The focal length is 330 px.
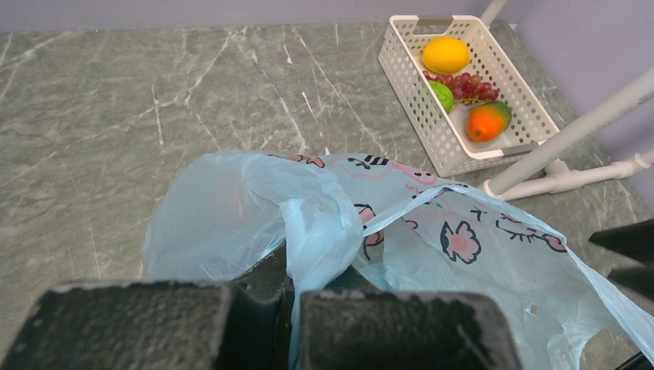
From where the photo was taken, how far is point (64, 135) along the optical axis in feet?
1.37

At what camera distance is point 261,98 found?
0.52 metres

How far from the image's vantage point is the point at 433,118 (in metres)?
0.52

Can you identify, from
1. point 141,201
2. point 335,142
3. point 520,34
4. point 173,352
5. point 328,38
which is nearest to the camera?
point 173,352

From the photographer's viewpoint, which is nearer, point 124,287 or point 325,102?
point 124,287

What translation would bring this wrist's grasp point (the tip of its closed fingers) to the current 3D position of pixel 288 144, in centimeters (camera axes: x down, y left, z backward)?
(-8.1, 4.9, -34.6)

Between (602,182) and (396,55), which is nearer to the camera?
(396,55)

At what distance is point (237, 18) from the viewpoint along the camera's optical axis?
1.872 ft

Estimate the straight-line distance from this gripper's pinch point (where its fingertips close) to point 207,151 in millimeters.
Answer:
352

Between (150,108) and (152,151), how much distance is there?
0.07 metres

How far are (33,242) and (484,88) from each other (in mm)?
681

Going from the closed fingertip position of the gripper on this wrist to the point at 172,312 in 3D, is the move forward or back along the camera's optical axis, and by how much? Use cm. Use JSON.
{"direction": "back", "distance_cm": 11.7}

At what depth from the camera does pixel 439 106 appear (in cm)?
49.6

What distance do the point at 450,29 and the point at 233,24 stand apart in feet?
1.33

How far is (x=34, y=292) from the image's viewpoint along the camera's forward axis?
335 millimetres

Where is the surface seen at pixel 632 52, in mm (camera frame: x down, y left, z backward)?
(-268, -610, -658)

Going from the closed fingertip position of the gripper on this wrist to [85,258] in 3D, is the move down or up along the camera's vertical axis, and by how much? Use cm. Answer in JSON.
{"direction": "down", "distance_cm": 6.1}

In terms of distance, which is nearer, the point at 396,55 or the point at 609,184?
the point at 396,55

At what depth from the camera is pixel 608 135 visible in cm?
71.1

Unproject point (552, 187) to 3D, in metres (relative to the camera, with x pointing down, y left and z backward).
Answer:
(0.001, -0.388, -0.565)

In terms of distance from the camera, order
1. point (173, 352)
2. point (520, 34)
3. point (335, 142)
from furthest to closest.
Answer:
point (520, 34), point (335, 142), point (173, 352)

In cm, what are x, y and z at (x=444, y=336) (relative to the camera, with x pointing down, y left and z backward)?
(1.4, -1.1, -3.1)

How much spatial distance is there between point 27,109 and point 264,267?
1.657 ft

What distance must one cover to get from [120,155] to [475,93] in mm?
570

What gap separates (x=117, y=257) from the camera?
37.0cm

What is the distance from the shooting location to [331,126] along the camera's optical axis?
0.53 metres

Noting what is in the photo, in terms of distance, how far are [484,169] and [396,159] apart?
169 millimetres
